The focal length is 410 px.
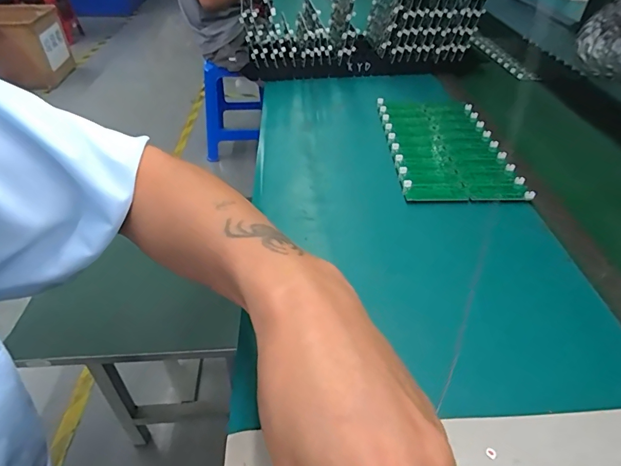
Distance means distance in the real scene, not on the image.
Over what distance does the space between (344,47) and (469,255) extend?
451 millimetres

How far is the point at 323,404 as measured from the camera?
0.163 m

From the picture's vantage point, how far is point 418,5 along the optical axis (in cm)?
65.4

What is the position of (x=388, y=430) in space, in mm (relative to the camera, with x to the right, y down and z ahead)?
(30, 75, 156)

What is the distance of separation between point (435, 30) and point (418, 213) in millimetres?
408

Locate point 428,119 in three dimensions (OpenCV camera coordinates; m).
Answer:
(0.170, -0.163, 0.589)

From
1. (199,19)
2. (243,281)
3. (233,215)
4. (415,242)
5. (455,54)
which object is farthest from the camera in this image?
(199,19)

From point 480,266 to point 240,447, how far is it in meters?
0.288

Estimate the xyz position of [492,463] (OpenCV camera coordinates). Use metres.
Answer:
(0.110, 0.139, 0.248)

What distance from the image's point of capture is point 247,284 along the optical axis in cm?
20.1

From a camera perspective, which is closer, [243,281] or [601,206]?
[243,281]

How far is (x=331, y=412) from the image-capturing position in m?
0.161

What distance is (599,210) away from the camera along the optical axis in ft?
1.475

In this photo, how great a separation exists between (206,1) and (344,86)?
103.2 centimetres

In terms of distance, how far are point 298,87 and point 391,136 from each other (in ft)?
0.772

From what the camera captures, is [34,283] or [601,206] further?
[601,206]

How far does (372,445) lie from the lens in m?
0.153

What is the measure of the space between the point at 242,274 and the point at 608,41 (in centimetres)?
60.9

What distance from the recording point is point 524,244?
15.83 inches

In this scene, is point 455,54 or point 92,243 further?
point 455,54

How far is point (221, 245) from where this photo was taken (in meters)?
0.227

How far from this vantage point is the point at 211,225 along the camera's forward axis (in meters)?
0.243

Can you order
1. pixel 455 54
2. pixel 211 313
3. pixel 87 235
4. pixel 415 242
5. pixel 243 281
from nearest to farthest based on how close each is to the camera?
pixel 243 281 → pixel 87 235 → pixel 415 242 → pixel 211 313 → pixel 455 54
